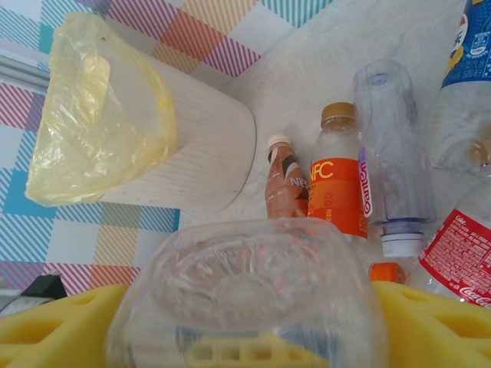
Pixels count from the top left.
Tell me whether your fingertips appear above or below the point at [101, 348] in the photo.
above

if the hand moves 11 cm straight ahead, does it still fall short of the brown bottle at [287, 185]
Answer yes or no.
yes

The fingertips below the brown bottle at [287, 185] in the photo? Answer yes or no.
yes

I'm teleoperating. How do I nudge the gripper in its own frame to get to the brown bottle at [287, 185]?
right 5.0 cm / down 8.5 cm / forward 25.0 cm

